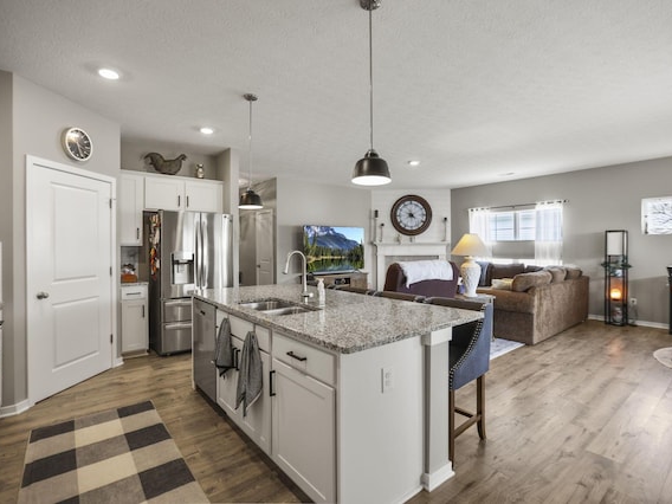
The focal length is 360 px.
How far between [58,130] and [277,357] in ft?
9.69

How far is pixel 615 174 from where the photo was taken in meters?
5.74

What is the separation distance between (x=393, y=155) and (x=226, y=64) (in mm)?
3001

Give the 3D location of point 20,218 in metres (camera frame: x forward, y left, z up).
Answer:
(2.90, 2.50, 0.27)

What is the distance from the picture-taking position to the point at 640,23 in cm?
203

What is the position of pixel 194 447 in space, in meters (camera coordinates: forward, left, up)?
(2.32, 0.91, -1.26)

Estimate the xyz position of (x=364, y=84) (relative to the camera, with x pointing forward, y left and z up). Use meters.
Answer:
(2.90, -0.24, 1.37)

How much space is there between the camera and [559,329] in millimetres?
5049

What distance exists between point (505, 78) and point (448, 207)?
18.4 ft

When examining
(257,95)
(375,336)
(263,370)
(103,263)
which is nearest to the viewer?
(375,336)

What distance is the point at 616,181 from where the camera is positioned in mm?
5721

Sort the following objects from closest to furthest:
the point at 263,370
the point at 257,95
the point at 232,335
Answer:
the point at 263,370, the point at 232,335, the point at 257,95

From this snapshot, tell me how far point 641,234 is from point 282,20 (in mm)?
6236

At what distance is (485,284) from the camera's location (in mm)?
6955

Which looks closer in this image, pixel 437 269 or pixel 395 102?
pixel 395 102

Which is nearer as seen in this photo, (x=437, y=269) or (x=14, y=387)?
(x=14, y=387)

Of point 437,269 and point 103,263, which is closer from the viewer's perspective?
point 103,263

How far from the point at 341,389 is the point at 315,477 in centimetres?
52

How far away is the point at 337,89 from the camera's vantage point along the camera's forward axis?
9.83ft

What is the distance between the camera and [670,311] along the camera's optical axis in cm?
496

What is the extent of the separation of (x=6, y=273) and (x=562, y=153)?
20.8ft

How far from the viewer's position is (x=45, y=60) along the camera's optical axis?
8.49 ft

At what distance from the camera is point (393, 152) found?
4.94 metres
